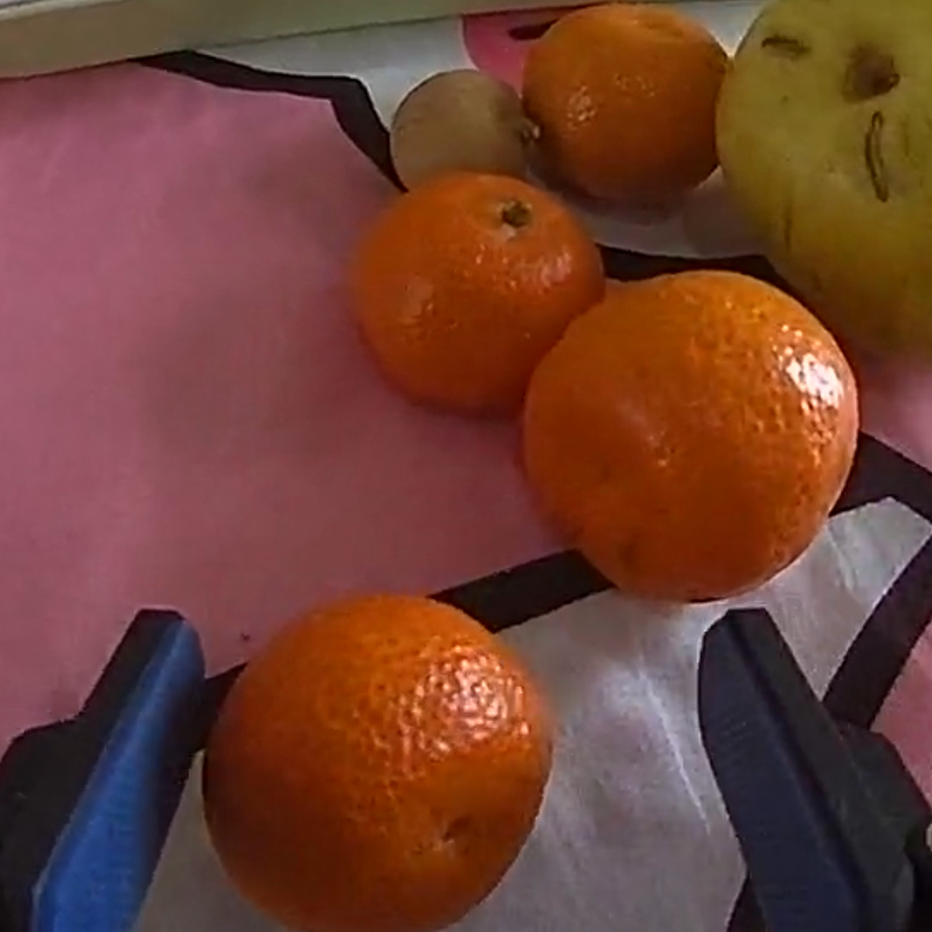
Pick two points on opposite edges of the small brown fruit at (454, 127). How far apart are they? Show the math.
Physical size ≈ 2.4 cm
Opposite edges: (390, 134), (525, 120)
Size in the image = √((525 − 390)² + (134 − 120)²) = 136 px
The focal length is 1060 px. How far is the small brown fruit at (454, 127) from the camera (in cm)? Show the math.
Distance = focal length × physical size / size in the image = 1060 × 2.4 / 136 = 18.7 cm
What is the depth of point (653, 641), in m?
0.140
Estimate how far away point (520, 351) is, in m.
0.147
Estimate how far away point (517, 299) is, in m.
0.145
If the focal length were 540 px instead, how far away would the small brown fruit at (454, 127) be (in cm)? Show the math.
Distance = focal length × physical size / size in the image = 540 × 2.4 / 136 = 9.5 cm
